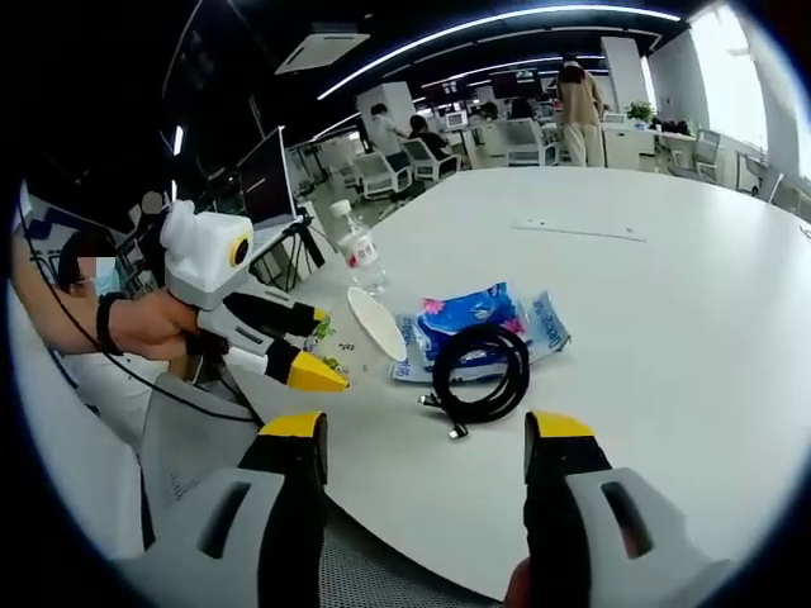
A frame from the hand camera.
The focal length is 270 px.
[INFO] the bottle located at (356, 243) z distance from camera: 417 millimetres
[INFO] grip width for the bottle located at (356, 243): 52 millimetres
